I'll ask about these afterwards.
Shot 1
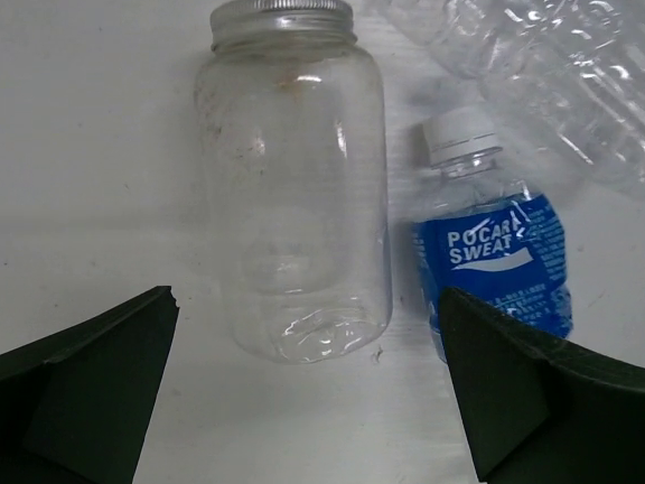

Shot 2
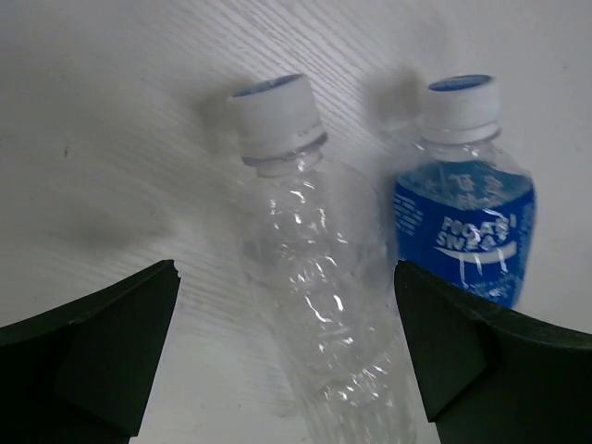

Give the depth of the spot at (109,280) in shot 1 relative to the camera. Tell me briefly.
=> Roughly 21.3 centimetres.
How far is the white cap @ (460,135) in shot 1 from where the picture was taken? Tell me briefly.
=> 19.2 centimetres.
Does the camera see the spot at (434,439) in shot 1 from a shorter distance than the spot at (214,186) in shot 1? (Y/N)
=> N
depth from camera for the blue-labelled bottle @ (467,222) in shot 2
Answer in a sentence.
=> It's about 15.1 centimetres away.
